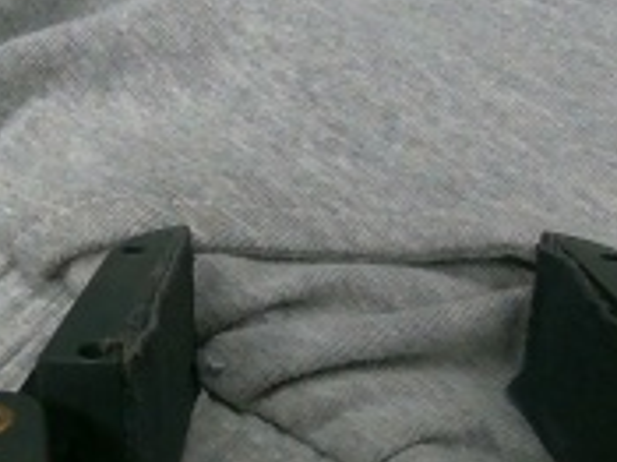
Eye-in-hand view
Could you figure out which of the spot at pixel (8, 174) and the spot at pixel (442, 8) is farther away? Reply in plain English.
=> The spot at pixel (442, 8) is the more distant one.
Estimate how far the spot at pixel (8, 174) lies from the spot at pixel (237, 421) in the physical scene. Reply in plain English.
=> 5.4 cm or so.
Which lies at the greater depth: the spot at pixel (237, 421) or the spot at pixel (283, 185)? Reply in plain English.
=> The spot at pixel (283, 185) lies farther out.
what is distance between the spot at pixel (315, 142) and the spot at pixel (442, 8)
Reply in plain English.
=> That's roughly 4.2 cm.
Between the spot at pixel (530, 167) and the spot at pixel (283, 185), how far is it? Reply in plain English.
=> Approximately 3.7 cm.
